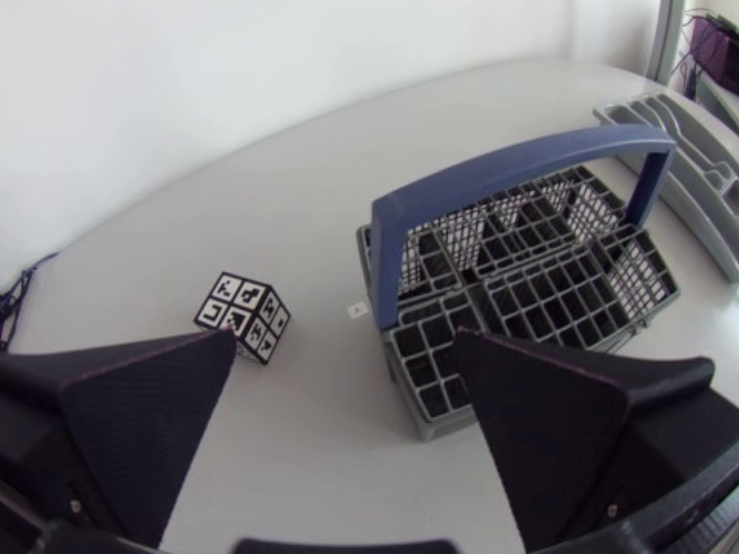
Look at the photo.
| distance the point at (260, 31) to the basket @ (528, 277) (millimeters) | 503 |
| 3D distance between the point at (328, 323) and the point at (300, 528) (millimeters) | 201 |
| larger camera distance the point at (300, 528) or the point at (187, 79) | point at (187, 79) |
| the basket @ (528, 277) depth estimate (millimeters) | 209 |
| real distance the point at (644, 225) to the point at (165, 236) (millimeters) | 579 |
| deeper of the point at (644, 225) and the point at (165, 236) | point at (165, 236) |
